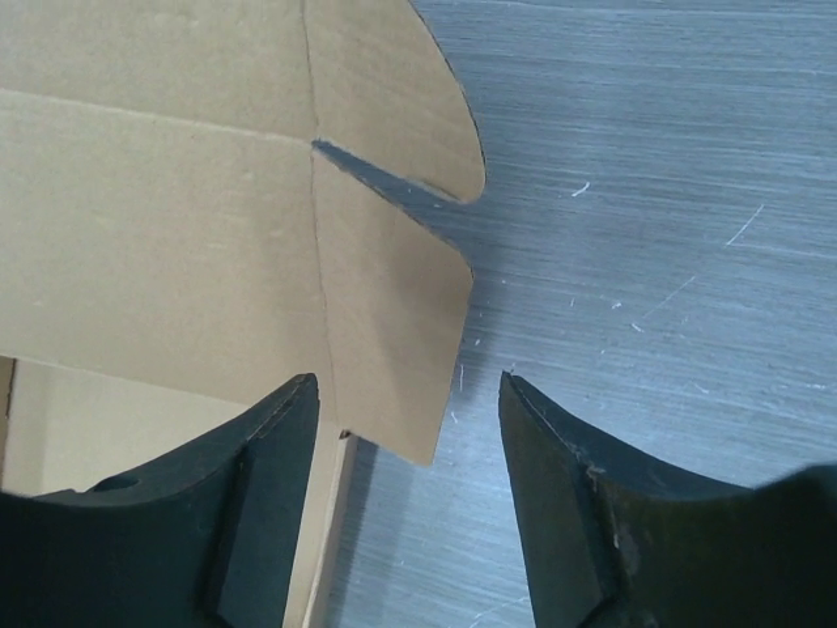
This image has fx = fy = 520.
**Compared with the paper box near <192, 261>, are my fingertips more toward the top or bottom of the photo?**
The fingertips are nearer the bottom of the photo than the paper box near <192, 261>.

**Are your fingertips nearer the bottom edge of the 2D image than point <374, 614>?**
No.

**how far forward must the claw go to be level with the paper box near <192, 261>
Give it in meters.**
Approximately 0.051 meters.

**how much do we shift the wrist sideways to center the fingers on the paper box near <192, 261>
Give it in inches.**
Estimate: 3.0 inches to the left.

